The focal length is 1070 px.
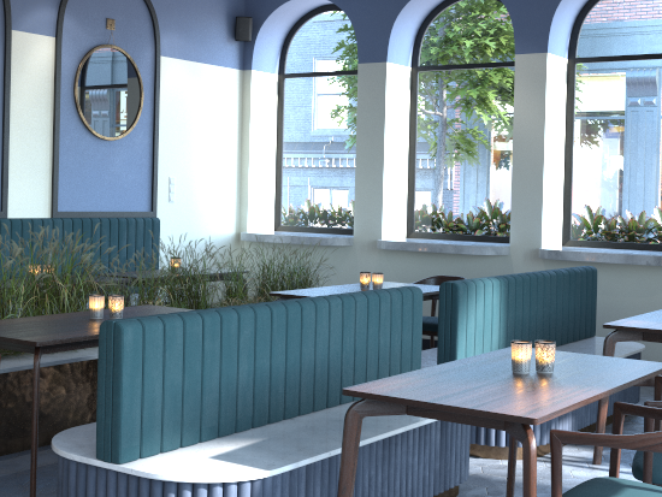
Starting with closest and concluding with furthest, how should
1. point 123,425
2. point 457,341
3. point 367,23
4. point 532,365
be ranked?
point 123,425, point 532,365, point 457,341, point 367,23

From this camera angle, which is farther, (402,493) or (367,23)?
(367,23)

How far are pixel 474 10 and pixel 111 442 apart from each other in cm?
734

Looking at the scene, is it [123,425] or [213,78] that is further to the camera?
[213,78]

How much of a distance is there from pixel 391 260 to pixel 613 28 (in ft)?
9.44

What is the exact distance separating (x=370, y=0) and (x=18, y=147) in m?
3.67

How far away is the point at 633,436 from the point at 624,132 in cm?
656

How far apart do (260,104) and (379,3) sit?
1778mm

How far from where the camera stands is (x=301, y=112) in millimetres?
11256

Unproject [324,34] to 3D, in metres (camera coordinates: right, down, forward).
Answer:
(-0.07, -2.24, 11.07)

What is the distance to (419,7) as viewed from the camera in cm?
1016

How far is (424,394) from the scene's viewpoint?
11.9 feet

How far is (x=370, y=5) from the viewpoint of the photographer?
10.2 metres

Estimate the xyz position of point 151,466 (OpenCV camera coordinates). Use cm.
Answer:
(-63, 76, 373)

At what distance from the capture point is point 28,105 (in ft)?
28.4

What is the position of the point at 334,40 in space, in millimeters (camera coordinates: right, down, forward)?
(31, -2159, 11001)

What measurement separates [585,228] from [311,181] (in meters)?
2.98

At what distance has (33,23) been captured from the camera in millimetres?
8654

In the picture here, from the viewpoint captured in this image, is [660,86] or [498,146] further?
[498,146]

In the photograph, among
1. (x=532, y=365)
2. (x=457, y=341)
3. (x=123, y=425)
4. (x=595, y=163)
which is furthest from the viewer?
(x=595, y=163)

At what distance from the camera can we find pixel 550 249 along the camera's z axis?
8.98 metres

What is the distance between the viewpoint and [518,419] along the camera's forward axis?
10.9 ft

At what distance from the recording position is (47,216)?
29.2 feet
